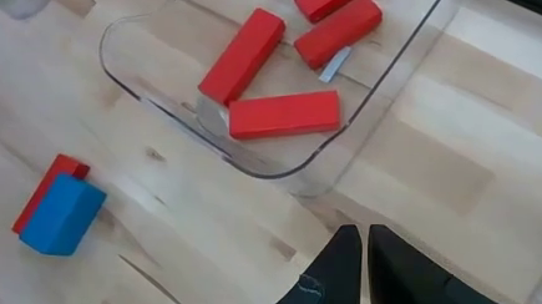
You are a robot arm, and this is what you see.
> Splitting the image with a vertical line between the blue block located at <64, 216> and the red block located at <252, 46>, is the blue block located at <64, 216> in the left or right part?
left
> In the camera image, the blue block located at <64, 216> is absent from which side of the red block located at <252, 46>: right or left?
right
